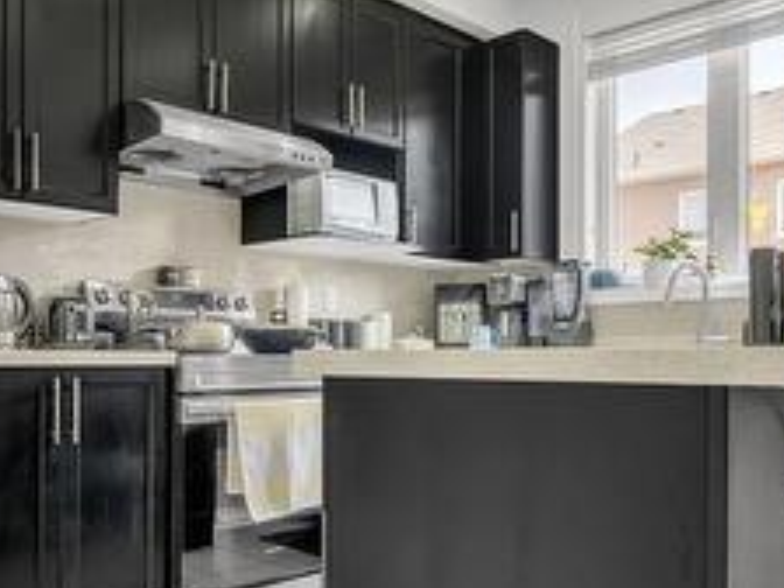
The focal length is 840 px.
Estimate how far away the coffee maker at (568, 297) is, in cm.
369.9
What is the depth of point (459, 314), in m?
4.61
